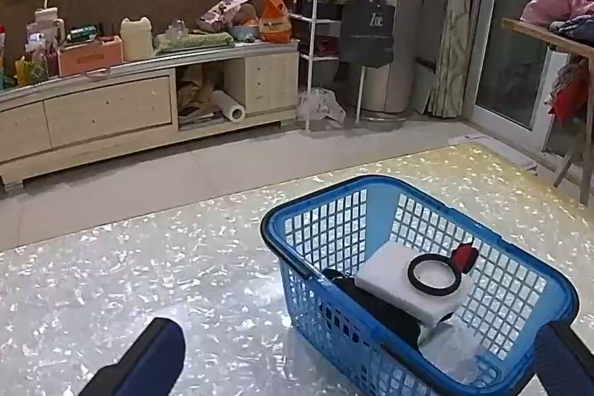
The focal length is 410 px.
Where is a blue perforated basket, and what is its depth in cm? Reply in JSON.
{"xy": [336, 226], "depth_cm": 46.1}
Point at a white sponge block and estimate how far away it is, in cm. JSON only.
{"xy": [381, 275], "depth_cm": 36.5}
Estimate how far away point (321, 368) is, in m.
0.398
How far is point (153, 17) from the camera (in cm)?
161.7
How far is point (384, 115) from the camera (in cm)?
224.8
